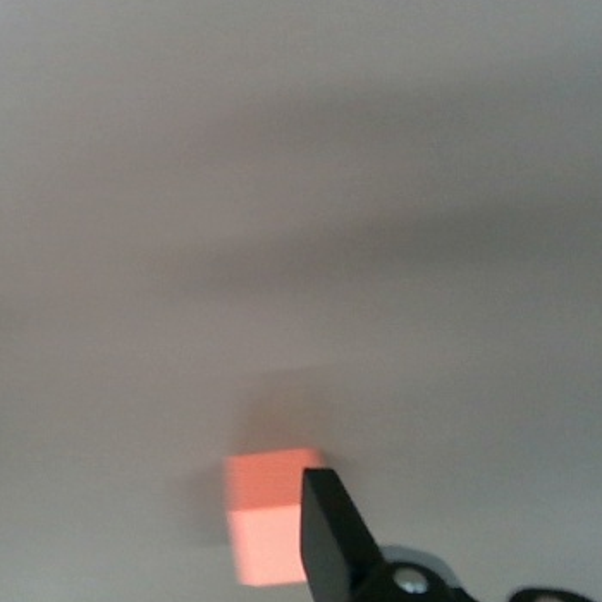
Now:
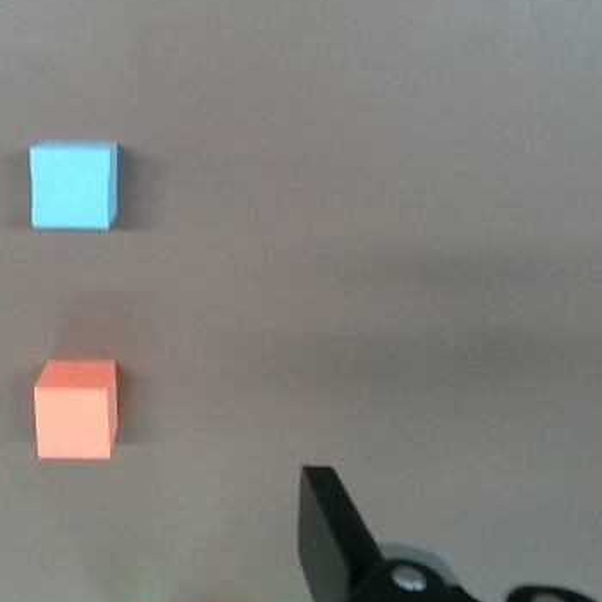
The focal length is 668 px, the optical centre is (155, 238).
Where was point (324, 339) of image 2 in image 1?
[574, 389]
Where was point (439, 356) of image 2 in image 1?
out of view
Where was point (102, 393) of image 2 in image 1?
hidden
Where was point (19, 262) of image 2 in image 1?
[180, 351]
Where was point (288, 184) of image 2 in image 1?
[522, 210]
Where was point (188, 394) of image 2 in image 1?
[403, 473]
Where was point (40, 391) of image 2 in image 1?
[240, 514]
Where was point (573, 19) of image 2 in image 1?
out of view
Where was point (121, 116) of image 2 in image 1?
[294, 155]
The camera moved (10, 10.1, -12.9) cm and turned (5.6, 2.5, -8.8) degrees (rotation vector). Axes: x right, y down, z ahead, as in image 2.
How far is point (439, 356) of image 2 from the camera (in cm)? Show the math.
Same point in image 1: out of view, so can't triangulate
Depth by eye ≈ 58.1 cm
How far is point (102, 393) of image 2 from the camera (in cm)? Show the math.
Same point in image 1: hidden, so can't triangulate
Depth by eye ≈ 54.0 cm
